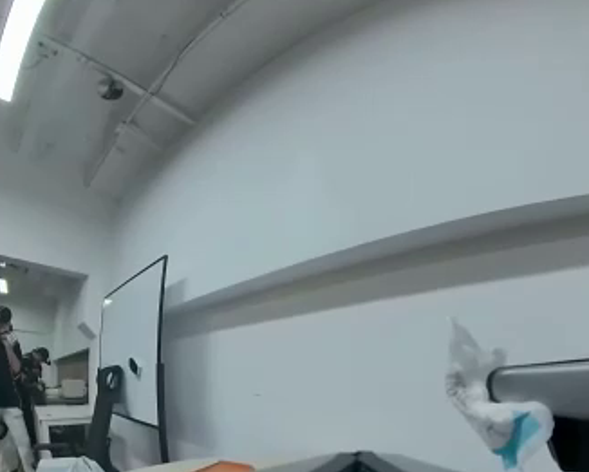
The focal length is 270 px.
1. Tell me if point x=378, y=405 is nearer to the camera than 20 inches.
no
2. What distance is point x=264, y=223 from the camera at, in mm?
1267
